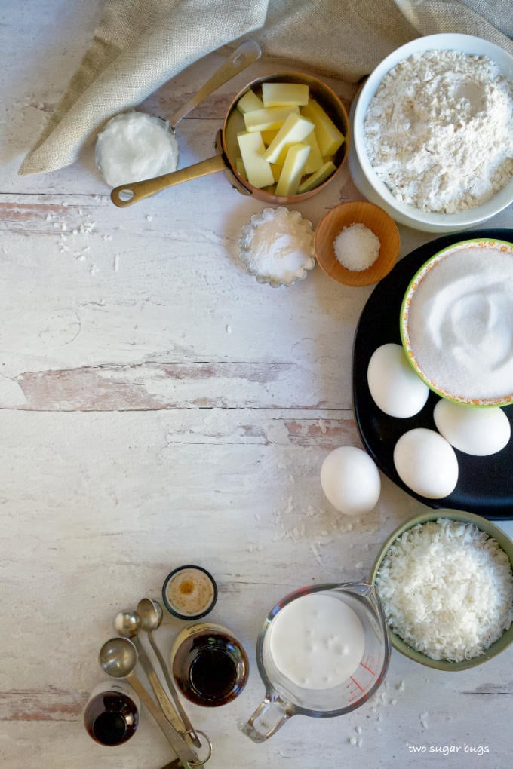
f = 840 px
20 centimeters of clearance, enough for the copper saucepan?
Options: No | Yes
=> Yes
Checking: how far is the white egg located at <395, 382> from my camera right now?
Options: 58.8 centimeters | 28.7 centimeters
=> 58.8 centimeters
how long is the glass measuring cup actually, not in the image
Options: 13.1 centimeters | 24.4 centimeters | 7.0 centimeters
=> 13.1 centimeters
I'd like the distance from the camera to the copper saucepan.
Options: 62.7 centimeters | 118.1 centimeters | 419.4 centimeters | 222.6 centimeters
=> 62.7 centimeters
